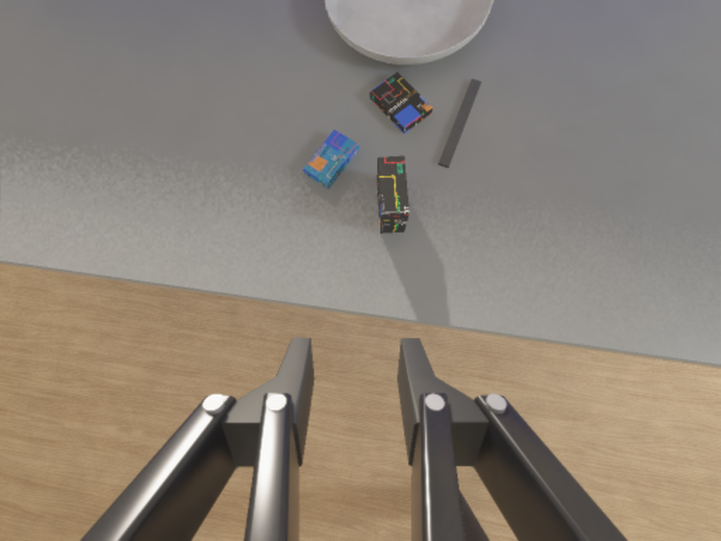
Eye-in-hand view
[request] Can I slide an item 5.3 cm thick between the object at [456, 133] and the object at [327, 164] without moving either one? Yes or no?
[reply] yes
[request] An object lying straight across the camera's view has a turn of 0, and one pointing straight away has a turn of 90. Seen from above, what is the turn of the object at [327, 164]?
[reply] about 55 deg
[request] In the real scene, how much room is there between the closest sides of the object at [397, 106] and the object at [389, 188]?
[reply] about 6.3 cm
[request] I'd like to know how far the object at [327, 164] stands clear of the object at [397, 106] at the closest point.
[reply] about 5.5 cm
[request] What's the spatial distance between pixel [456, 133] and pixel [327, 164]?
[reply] about 15.9 cm
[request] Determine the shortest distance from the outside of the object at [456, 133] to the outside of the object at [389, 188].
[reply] about 5.0 cm
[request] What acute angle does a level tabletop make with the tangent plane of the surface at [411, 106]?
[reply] about 0 deg
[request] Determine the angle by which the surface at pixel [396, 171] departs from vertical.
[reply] about 90 deg
